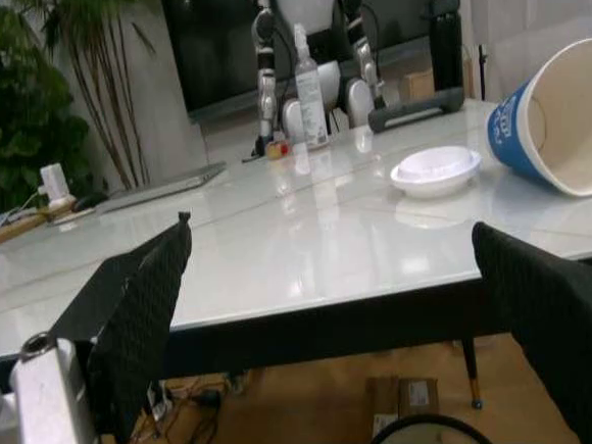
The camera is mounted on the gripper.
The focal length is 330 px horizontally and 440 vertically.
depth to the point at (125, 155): 2.8 metres
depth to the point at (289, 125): 1.1 metres
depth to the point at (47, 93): 2.4 metres
